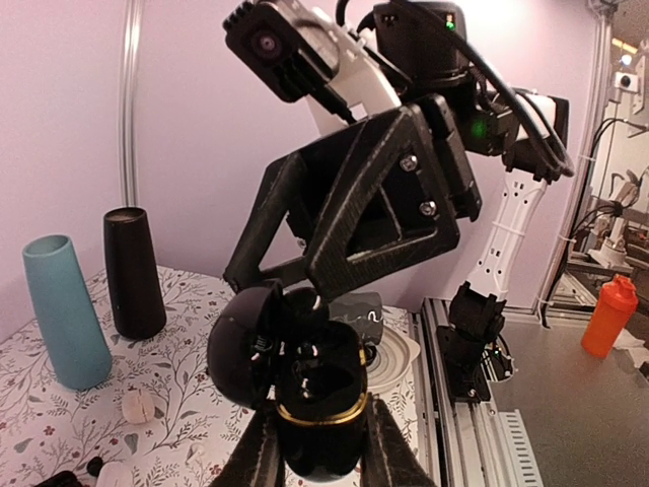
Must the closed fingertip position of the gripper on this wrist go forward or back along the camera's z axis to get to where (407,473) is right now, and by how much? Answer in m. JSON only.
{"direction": "back", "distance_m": 0.035}

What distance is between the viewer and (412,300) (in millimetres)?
765

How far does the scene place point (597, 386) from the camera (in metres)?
0.466

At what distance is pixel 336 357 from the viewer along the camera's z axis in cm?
8.7

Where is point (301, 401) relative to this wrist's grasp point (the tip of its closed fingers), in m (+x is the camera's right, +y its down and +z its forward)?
(-0.005, -0.016, -0.023)

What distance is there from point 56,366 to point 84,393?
5.7 cm

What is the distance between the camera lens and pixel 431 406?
45.4cm

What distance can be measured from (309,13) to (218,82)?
608 mm

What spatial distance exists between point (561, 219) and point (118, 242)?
33.28 inches

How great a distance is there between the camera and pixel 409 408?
1.474 ft

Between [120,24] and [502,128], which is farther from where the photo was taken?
[120,24]

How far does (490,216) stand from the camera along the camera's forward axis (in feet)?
2.185

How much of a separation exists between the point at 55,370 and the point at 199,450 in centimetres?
25.0

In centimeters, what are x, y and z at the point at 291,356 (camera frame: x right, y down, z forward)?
(-0.8, 3.1, 8.7)

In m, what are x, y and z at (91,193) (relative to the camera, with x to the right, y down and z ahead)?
(-0.509, -0.101, 0.649)

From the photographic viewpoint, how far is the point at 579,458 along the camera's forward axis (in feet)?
1.085

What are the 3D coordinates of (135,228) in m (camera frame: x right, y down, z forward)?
(-0.278, -0.015, 0.468)

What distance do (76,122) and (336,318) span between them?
0.637 metres

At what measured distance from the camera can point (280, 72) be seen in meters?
0.147

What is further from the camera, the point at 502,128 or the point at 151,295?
the point at 151,295

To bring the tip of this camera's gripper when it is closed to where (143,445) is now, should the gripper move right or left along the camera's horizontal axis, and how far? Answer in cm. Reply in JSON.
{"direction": "left", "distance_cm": 22.0}

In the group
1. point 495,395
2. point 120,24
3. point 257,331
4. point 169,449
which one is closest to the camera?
point 257,331

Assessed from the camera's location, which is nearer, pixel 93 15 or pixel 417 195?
pixel 417 195

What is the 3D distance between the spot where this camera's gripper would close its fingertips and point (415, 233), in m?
0.081

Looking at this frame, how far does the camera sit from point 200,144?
0.710 metres

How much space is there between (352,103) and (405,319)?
57.7cm

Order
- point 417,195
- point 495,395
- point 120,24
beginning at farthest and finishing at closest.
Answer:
point 120,24 > point 495,395 > point 417,195
